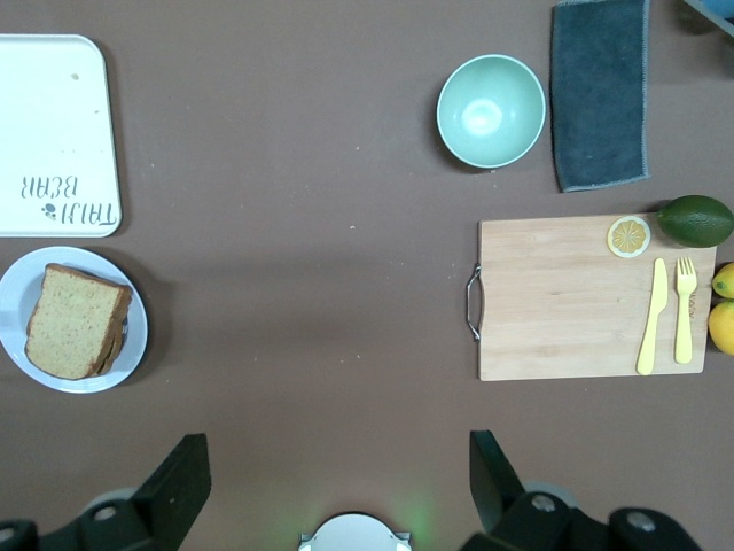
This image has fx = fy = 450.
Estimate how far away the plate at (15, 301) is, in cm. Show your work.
Real span: about 22.2 cm
Edges: (74, 247), (74, 393)
Span in the image = 393 - 247 = 146 px
Depth = focal length * real span / span in the image = 450 * 22.2 / 146 = 68.4 cm
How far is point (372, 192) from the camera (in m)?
0.619
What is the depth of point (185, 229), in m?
0.638
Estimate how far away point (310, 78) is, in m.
0.591
